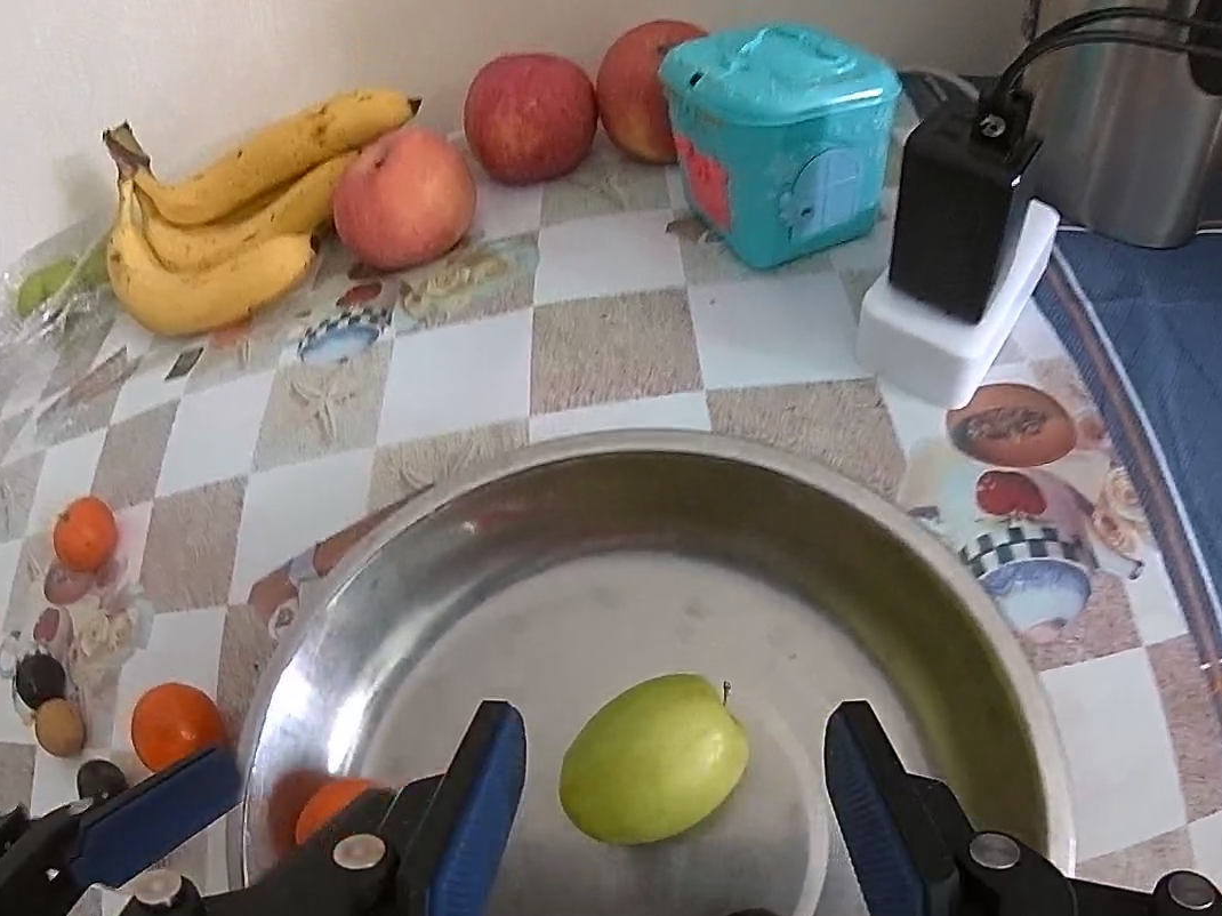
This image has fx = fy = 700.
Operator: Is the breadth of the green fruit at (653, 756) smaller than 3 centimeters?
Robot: No.
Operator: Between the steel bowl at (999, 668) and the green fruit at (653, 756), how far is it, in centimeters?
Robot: 9.1 centimeters.
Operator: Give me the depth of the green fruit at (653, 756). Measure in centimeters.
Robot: 16.5 centimeters.
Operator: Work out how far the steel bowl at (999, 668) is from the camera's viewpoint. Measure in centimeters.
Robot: 16.3 centimeters.
